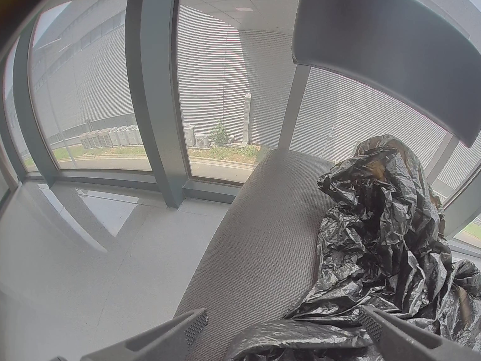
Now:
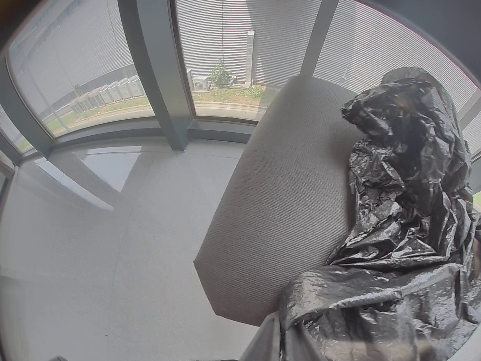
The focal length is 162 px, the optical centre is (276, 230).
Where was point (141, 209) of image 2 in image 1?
[131, 261]
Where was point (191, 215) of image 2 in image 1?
[179, 272]
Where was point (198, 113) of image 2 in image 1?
[193, 173]
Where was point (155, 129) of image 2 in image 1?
[152, 184]
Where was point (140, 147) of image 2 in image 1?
[137, 198]
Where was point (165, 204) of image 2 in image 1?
[155, 259]
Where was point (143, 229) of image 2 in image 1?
[131, 281]
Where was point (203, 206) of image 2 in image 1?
[192, 264]
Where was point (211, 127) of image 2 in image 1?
[205, 188]
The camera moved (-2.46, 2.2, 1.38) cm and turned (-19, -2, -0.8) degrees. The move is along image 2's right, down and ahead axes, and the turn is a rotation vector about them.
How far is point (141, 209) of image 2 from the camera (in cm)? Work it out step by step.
Match in image 1: (131, 261)
Lens distortion: too large to triangulate
Depth ~ 51.8 cm
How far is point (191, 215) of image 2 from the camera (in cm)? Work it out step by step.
Match in image 1: (179, 272)
Lens distortion: too large to triangulate
Depth ~ 55.0 cm
